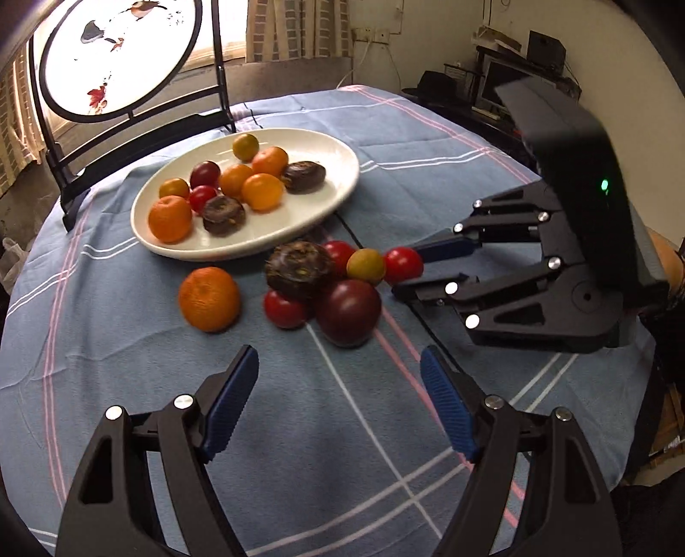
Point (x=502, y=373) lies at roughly 6 in from the camera.
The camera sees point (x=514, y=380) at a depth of 6 in.
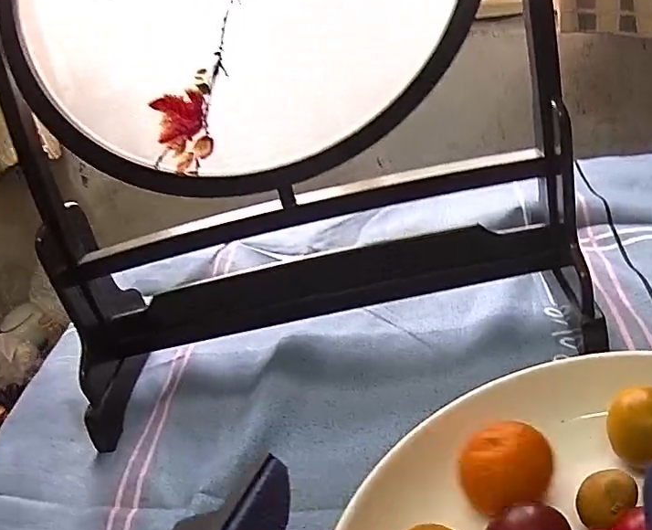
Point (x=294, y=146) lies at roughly 13 in from the camera.
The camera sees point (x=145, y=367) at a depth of 17 in.
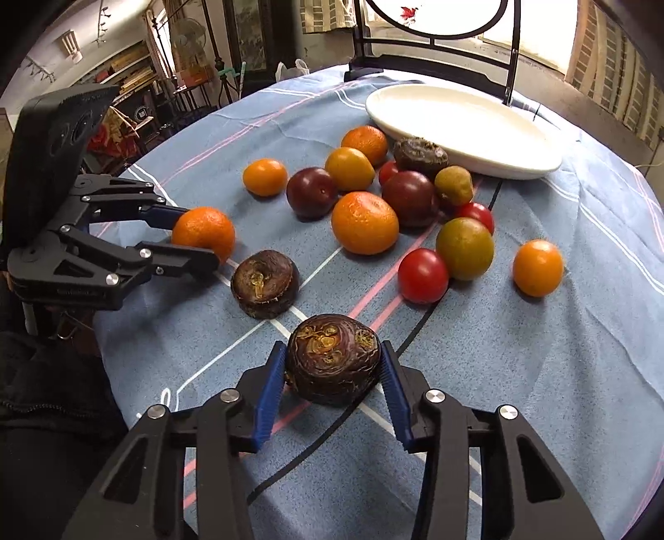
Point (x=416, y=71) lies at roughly 15 in from the camera.
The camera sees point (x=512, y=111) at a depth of 10 in.
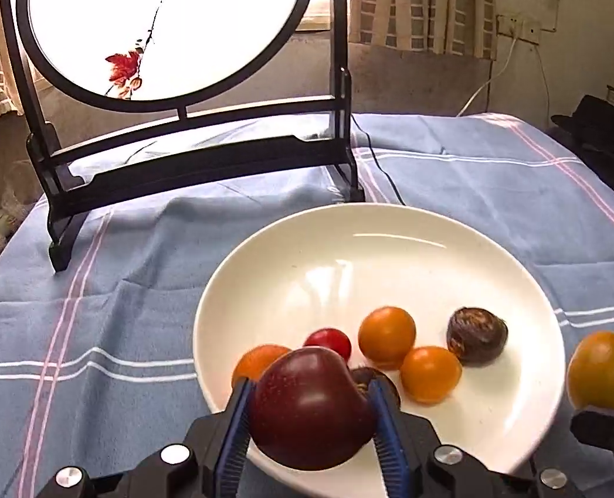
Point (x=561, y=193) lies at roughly 16 in from the camera.
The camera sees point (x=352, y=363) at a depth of 9 in.
